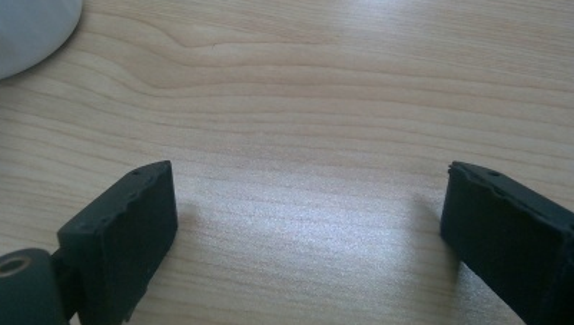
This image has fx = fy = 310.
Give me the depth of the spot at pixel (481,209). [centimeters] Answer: Around 7 centimeters.
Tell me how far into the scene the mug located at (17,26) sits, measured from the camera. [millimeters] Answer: Around 114 millimeters.
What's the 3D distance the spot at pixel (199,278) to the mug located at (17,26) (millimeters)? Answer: Around 116 millimeters.
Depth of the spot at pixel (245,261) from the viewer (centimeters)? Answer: Around 10 centimeters.
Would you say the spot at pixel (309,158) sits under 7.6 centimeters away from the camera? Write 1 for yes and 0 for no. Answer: 0
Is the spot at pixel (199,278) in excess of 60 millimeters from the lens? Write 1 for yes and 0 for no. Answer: 1
